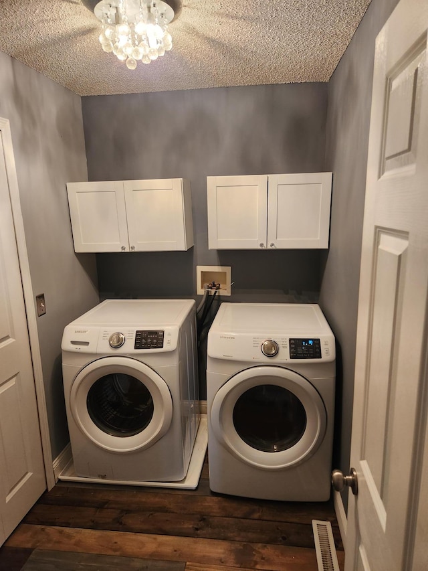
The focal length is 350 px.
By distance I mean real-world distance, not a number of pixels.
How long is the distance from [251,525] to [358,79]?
2.25 metres

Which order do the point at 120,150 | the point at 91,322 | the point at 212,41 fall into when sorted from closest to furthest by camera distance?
the point at 212,41
the point at 91,322
the point at 120,150

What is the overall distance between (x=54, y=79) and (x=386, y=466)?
8.13 ft

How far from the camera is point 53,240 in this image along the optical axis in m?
2.10

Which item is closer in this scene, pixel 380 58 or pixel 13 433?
pixel 380 58

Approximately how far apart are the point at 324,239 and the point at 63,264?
1.63 meters

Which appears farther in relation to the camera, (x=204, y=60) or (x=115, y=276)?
(x=115, y=276)

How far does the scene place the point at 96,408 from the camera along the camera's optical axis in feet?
6.82

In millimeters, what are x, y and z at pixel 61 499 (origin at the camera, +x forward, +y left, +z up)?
(2035, 892, -1245)

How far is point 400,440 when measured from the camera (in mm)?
616

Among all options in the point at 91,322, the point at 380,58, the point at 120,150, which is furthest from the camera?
the point at 120,150

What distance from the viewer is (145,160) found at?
2457 mm

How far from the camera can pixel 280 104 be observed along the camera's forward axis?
227 cm

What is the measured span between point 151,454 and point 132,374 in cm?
51

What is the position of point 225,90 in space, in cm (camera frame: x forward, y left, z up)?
(229, -7, 128)

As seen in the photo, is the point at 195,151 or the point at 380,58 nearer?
the point at 380,58

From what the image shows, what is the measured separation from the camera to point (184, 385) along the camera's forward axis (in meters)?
2.11

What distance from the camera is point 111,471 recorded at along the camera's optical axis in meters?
2.10

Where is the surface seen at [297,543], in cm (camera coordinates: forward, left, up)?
(174, -42, -129)

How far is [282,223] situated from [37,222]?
142 centimetres

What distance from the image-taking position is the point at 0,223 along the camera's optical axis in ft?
5.57

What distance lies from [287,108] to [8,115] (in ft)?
5.33

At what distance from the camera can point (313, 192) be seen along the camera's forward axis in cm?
204
